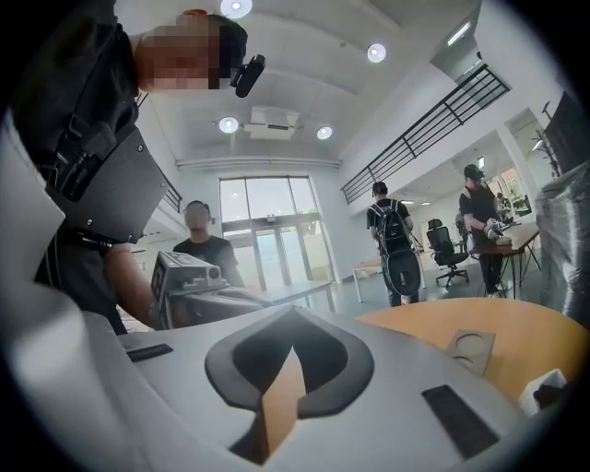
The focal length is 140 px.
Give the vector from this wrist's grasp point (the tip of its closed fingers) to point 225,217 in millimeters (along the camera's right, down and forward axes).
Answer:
(-2886, -747, 5268)

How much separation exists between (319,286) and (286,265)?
12.483 ft

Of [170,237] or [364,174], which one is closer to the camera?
[170,237]

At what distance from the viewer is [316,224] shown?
6820 millimetres

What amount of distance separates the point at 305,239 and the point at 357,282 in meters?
3.43

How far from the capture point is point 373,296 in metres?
3.41

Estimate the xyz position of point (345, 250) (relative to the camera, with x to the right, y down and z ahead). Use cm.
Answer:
(241.5, 79.7, 646.7)

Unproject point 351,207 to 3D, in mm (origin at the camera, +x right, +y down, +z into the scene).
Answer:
(2910, -1341, 6808)

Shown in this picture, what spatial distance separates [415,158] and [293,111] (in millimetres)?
4857

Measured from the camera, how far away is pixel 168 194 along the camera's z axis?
3.65 metres

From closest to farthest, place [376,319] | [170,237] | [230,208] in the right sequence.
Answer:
[376,319] < [170,237] < [230,208]

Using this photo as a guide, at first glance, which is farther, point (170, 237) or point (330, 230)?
point (330, 230)

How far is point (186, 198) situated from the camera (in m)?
4.65

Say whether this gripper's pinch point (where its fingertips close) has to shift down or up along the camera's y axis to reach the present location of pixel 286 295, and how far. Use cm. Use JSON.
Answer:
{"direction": "down", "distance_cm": 87.8}

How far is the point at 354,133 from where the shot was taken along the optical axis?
5.59 metres

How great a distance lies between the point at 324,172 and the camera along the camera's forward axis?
7289mm

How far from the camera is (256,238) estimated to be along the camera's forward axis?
5.69m

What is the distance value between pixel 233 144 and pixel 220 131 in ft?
2.87

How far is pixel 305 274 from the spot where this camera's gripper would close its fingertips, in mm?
6177

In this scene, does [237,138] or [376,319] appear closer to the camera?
[376,319]

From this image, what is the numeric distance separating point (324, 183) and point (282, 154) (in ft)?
8.57

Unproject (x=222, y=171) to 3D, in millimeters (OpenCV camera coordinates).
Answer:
(-3260, -2824, 5513)

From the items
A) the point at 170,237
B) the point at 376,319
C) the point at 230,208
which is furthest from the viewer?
the point at 230,208

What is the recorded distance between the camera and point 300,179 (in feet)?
23.61

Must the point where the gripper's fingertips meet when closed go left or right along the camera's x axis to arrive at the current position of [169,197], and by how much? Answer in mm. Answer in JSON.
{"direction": "left", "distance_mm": 4253}

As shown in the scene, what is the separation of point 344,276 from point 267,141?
736.6cm

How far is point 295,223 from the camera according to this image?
6.43m
